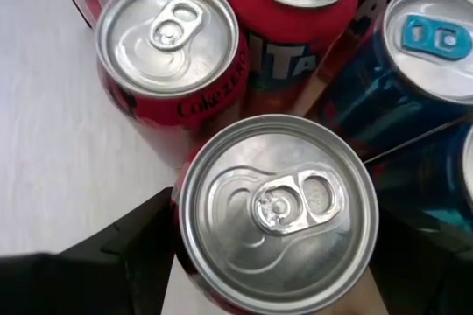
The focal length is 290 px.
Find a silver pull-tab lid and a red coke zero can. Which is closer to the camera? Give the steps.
Silver pull-tab lid: at (300, 199), depth ≈ 8.4 cm
Red coke zero can: at (172, 44), depth ≈ 10.6 cm
Comparison: 8.4 < 10.6
Answer: silver pull-tab lid
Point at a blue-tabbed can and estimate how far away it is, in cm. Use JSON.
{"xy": [446, 179], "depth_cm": 9.8}
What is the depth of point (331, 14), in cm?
12.5
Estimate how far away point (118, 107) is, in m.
0.115
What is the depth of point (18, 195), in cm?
25.2
